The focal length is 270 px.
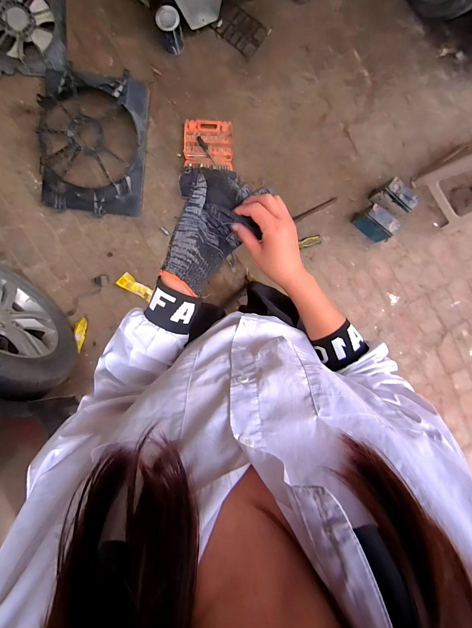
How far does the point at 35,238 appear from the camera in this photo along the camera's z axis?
4.601 ft

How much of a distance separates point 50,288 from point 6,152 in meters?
0.709

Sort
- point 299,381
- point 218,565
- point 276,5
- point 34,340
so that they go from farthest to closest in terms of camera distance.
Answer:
point 276,5 → point 34,340 → point 299,381 → point 218,565

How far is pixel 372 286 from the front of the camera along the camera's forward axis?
1.531 m

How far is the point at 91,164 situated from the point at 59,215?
309 millimetres

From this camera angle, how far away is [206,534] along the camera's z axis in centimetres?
17.7

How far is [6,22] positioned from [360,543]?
2093 millimetres

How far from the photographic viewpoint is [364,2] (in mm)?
1450

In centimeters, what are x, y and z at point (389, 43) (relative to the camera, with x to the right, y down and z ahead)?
(79.5, -139.8, 140.5)

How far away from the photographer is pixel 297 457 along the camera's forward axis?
0.222 meters

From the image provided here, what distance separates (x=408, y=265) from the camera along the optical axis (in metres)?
1.487

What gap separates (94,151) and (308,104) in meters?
1.097

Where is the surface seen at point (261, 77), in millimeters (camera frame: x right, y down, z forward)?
(130, -1218, 1397)

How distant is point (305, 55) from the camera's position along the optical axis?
4.457 ft

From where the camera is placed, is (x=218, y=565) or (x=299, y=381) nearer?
(x=218, y=565)

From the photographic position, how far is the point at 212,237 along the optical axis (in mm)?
406

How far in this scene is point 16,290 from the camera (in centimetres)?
124.6

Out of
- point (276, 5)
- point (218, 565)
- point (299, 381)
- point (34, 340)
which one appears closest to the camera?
point (218, 565)

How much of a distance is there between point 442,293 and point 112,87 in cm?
200.0

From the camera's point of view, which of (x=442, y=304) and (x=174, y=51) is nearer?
(x=174, y=51)

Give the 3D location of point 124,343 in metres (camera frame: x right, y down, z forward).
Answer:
(-0.164, 0.044, 0.400)

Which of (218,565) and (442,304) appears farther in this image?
(442,304)

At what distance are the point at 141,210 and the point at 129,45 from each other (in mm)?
773
